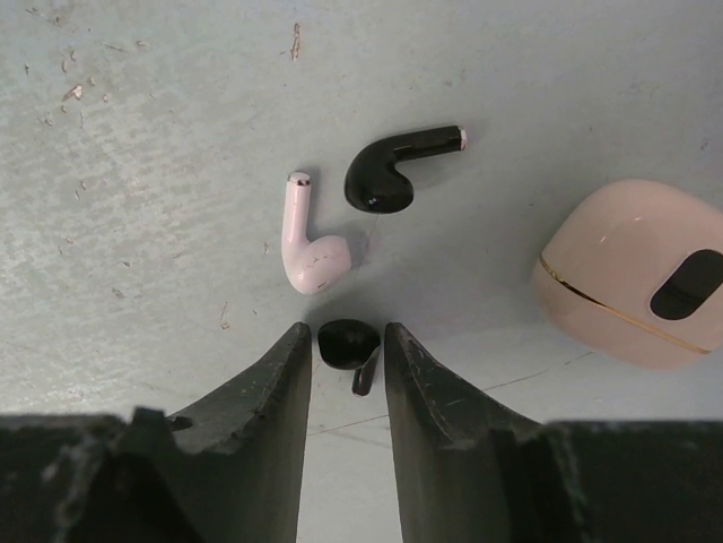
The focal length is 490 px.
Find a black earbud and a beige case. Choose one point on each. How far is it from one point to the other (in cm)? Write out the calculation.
Black earbud: pixel (377, 189), depth ≈ 11.3 cm
Beige case: pixel (644, 248), depth ≈ 11.1 cm
Gap across the image ≈ 6.3 cm
Depth gap = 11.3 - 11.1 = 0.2 cm
Total distance = √(gap across the image² + depth gap²) = √(6.3² + 0.2²) = 6.3 cm
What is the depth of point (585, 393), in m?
0.16
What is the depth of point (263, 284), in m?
0.14
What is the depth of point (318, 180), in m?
0.13
